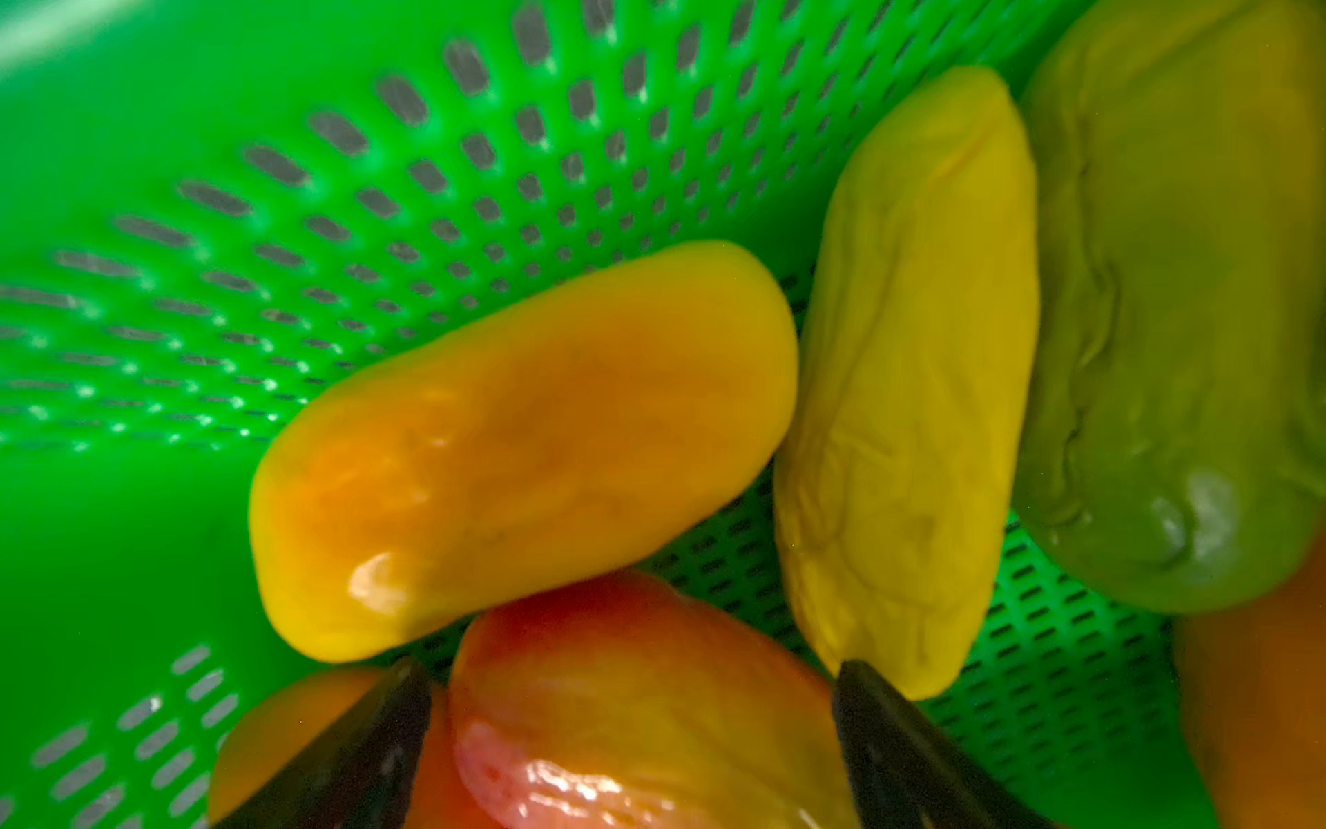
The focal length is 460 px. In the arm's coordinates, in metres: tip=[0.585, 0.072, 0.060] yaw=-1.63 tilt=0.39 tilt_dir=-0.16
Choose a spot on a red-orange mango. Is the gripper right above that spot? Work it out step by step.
Red-orange mango: at (631, 719)
Spot straight below the gripper: (641, 679)
Error right in the picture ~ -0.002 m
Error up in the picture ~ 0.000 m
Picture right, in the arm's axes = (cos(yaw), sin(yaw)) = (cos(-1.63), sin(-1.63)) = (-0.059, -0.998)
Picture up, in the arm's axes = (-sin(yaw), cos(yaw)) = (0.998, -0.059)
Move = error right * picture right + error up * picture up = -0.002 * (-0.059, -0.998) + 0.000 * (0.998, -0.059) = (0.000, 0.002) m
New position = tip + move = (0.585, 0.072) + (0.000, 0.002) = (0.585, 0.074) m
Distance to move = sqrt(0.000**2 + 0.002**2) = 0.002 m
Lined up (within 0.02 m)? 0.002 < 0.02, so yes
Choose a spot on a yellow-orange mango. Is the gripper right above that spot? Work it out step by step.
Yellow-orange mango: at (523, 445)
Spot straight below the gripper: (641, 679)
Error right in the picture ~ -0.021 m
Error up in the picture ~ 0.047 m
Picture right, in the arm's axes = (cos(yaw), sin(yaw)) = (cos(-1.63), sin(-1.63)) = (-0.059, -0.998)
Picture up, in the arm's axes = (-sin(yaw), cos(yaw)) = (0.998, -0.059)
Move = error right * picture right + error up * picture up = -0.021 * (-0.059, -0.998) + 0.047 * (0.998, -0.059) = (0.048, 0.018) m
New position = tip + move = (0.585, 0.072) + (0.048, 0.018) = (0.633, 0.090) m
Distance to move = sqrt(0.048**2 + 0.018**2) = 0.051 m
Lined up (within 0.02 m)? 0.051 >= 0.02, so no
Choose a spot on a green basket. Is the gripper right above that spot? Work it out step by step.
Green basket: at (214, 214)
Spot straight below the gripper: (641, 679)
Error right in the picture ~ -0.060 m
Error up in the picture ~ 0.079 m
Picture right, in the arm's axes = (cos(yaw), sin(yaw)) = (cos(-1.63), sin(-1.63)) = (-0.059, -0.998)
Picture up, in the arm's axes = (-sin(yaw), cos(yaw)) = (0.998, -0.059)
Move = error right * picture right + error up * picture up = -0.060 * (-0.059, -0.998) + 0.079 * (0.998, -0.059) = (0.082, 0.055) m
New position = tip + move = (0.585, 0.072) + (0.082, 0.055) = (0.667, 0.127) m
Distance to move = sqrt(0.082**2 + 0.055**2) = 0.099 m
Lined up (within 0.02 m)? 0.099 >= 0.02, so no
